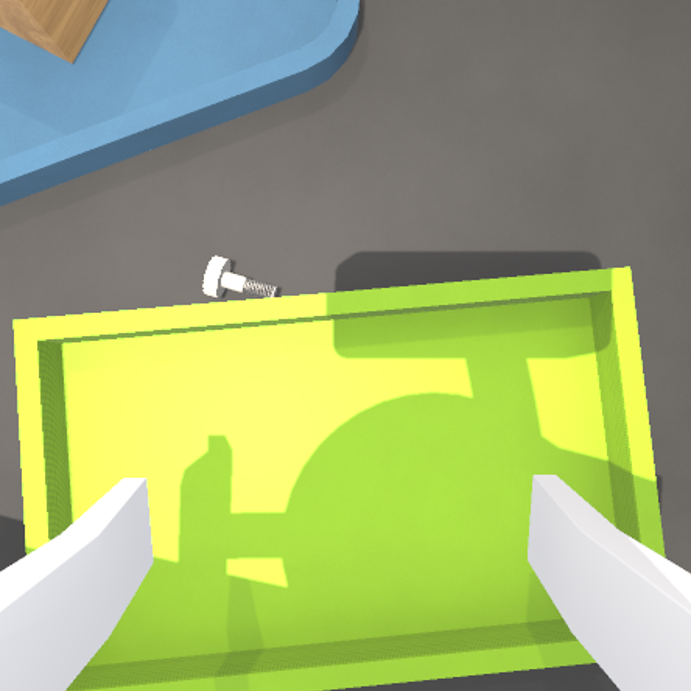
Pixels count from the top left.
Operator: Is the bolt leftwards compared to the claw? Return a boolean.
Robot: True
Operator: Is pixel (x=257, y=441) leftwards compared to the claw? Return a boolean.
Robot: True
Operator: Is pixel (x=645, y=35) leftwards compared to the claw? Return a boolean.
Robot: False
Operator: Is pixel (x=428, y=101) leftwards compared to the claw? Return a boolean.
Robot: False
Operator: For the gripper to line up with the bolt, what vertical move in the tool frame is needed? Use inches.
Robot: 2 inches up in the wrist view.
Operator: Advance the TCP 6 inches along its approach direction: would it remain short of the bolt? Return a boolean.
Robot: False
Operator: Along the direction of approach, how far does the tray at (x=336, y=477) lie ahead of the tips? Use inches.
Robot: 2 inches.
